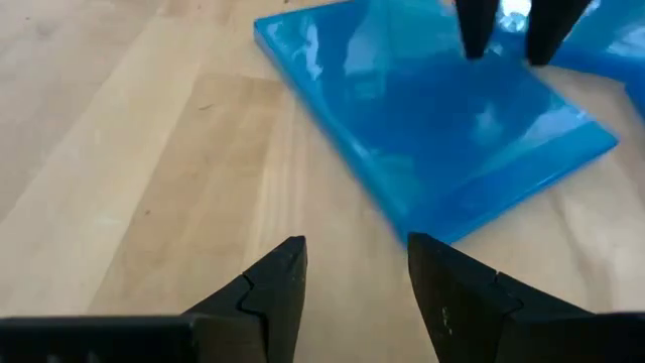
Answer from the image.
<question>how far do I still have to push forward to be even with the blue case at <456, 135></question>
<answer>Roughly 69 mm ahead of the tips.</answer>
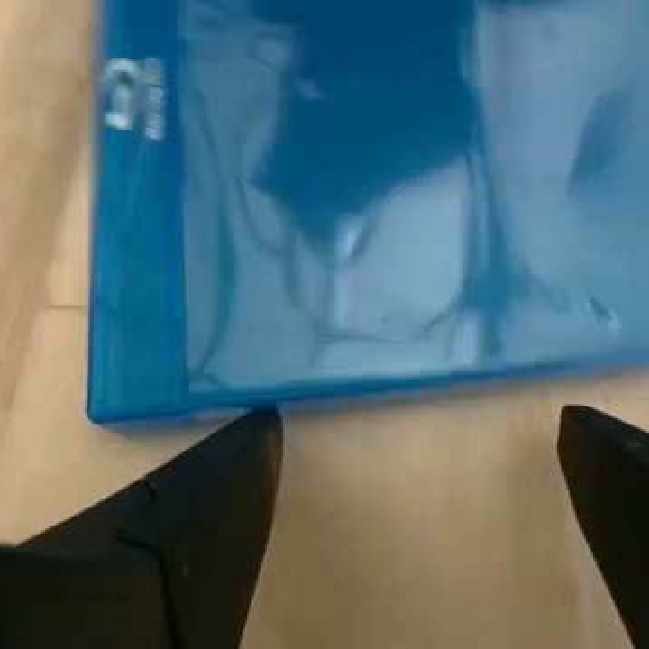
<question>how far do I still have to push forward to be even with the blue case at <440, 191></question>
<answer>Roughly 39 mm ahead of the tips.</answer>
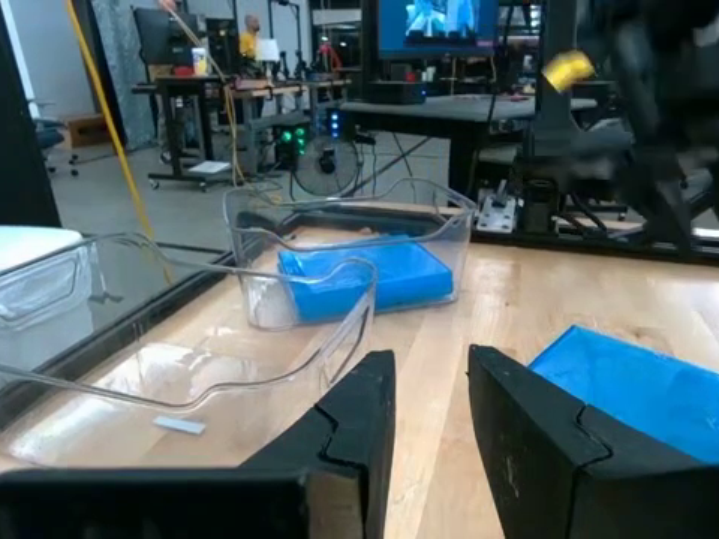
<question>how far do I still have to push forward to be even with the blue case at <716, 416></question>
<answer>Roughly 196 mm ahead of the tips.</answer>
